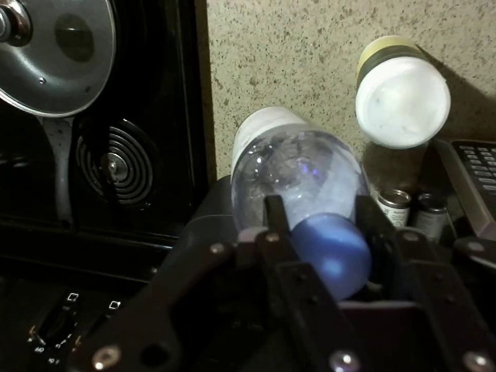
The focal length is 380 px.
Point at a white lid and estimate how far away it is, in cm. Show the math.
Location: (403, 96)
Edges: (403, 57), (403, 148)
Apparent size = 148 - 57 = 91 px
Real size ~ 8.5 cm
Depth = focal length * real size / apparent size = 380 * 8.5 / 91 = 35.5 cm
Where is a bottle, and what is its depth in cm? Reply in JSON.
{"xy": [295, 163], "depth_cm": 19.2}
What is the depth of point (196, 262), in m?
0.11
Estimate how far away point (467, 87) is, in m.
0.53
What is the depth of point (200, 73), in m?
0.60
